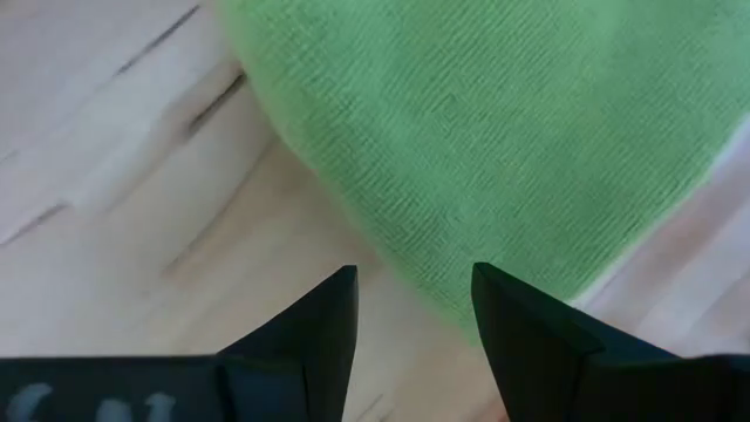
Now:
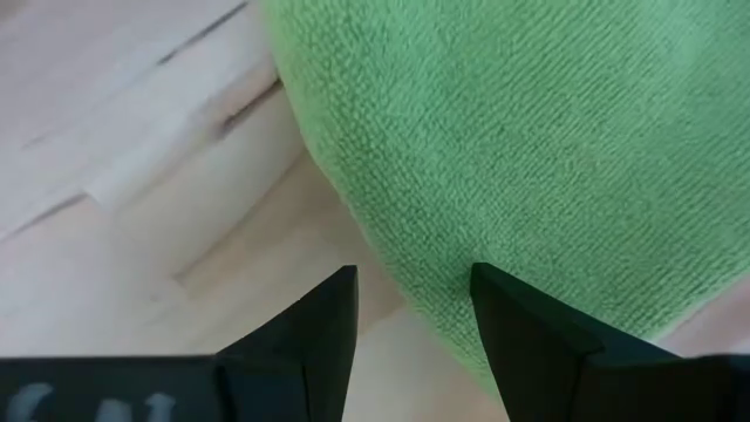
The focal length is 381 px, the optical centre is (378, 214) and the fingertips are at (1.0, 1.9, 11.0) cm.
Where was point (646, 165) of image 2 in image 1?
[585, 122]
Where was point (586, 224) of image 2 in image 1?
[538, 181]
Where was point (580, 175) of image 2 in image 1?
[529, 131]
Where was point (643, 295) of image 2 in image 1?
[588, 239]
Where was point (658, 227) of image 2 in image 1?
[598, 177]
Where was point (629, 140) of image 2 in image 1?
[569, 99]
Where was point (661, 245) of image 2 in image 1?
[601, 192]
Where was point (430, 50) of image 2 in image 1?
[382, 31]
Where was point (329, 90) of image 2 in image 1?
[292, 74]
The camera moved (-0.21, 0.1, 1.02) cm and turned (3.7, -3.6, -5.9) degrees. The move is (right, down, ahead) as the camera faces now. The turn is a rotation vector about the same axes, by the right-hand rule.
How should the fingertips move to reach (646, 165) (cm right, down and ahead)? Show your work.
In image 1: (585, 122)
Lens distortion: small
Corrected for the turn = (585, 122) rotated by (-3.7, 3.6, 5.9) degrees = (622, 168)
Parallax in x = 622 - 646 = -24 px
Pixels from centre = 622 - 378 = 244 px
Depth = (focal length · move right - pixels from centre · move ahead) / parallax = (381 · (-0.21) - 244 · 1.02) / (-24) = (-80.01 - 248.88) / (-24) = -328.89 / (-24) = 13.7 cm
Right of the camera ≈ 9.8 cm
Down from the camera ≈ -1.8 cm
From the fingertips = (right, down, depth) - fingertips = (9.8, -1.8, 13.7) - (1.0, 1.9, 11.0) = (8.8, -3.7, 2.7) cm
Between the fingers? no
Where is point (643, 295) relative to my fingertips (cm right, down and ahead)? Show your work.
In image 1: (588, 239)
Lens distortion: small
Corrected for the turn = (588, 239) rotated by (-3.7, 3.6, 5.9) degrees = (617, 289)
Parallax in x = 617 - 643 = -26 px
Pixels from centre = 617 - 378 = 239 px
Depth = (focal length · move right - pixels from centre · move ahead) / parallax = (381 · (-0.21) - 239 · 1.02) / (-26) = (-80.01 - 243.78) / (-26) = -323.79 / (-26) = 12.5 cm
Right of the camera = (x - centre x) · depth / focal length = (643 - 378) · 12.5 / 381 = 8.7 cm
Down from the camera = (y - centre y) · depth / focal length = (295 - 214) · 12.5 / 381 = 2.7 cm
From the fingertips = (right, down, depth) - fingertips = (8.7, 2.7, 12.5) - (1.0, 1.9, 11.0) = (7.7, 0.8, 1.5) cm
Between the fingers? no
